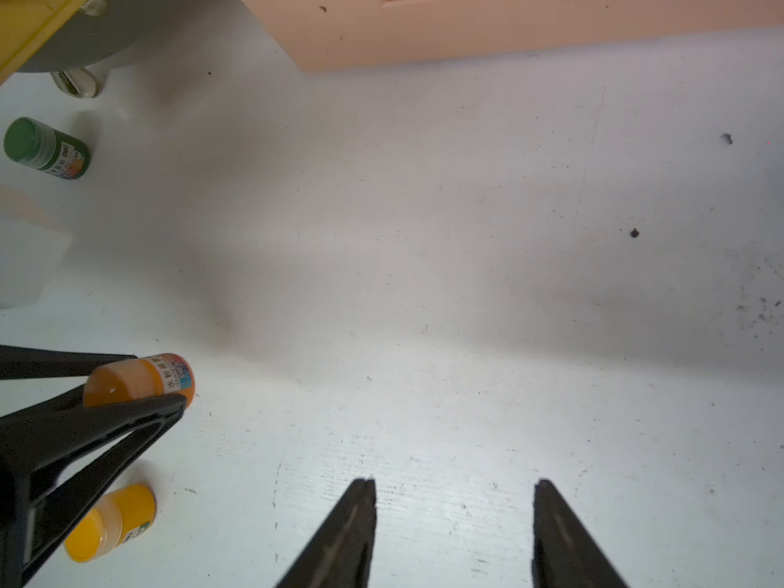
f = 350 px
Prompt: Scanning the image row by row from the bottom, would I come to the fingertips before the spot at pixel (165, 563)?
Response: no

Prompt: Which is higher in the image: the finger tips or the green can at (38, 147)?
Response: the green can at (38, 147)

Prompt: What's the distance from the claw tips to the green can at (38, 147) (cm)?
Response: 38 centimetres

